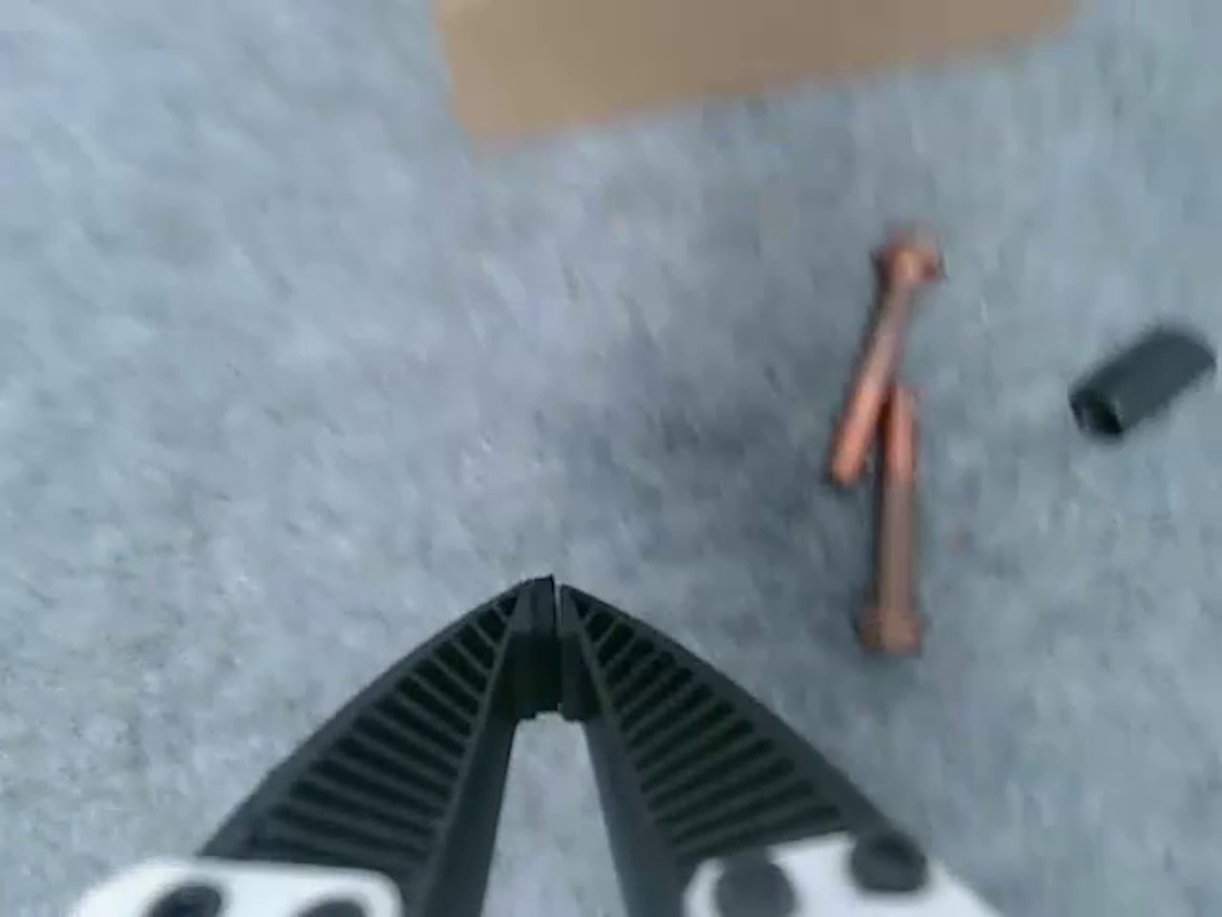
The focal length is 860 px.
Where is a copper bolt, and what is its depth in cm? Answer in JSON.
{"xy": [909, 262], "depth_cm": 23.9}
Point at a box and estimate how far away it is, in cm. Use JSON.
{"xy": [537, 65], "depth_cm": 22.9}
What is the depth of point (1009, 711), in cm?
22.9
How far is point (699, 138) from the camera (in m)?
0.262
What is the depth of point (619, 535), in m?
0.236
